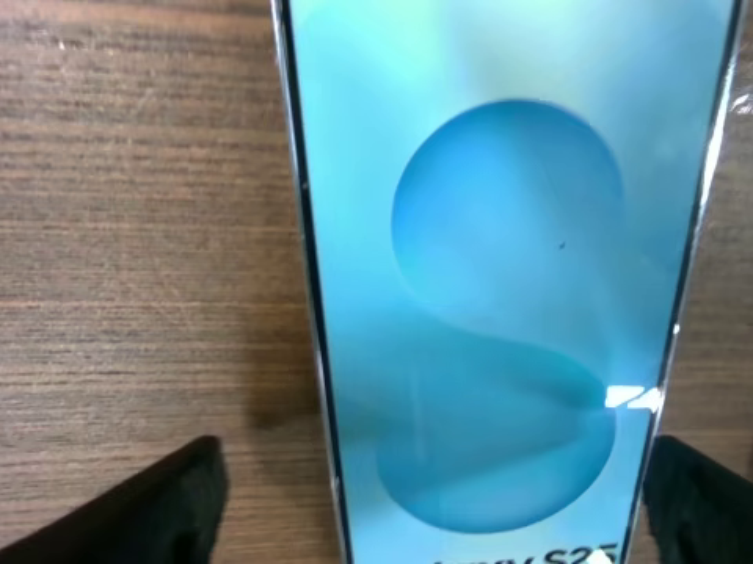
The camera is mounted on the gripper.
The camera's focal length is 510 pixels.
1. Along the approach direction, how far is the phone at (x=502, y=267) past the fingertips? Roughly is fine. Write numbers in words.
Six millimetres.
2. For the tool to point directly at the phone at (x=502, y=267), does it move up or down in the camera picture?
Up.
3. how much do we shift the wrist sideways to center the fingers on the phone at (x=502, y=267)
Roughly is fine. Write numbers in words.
Right eleven millimetres.
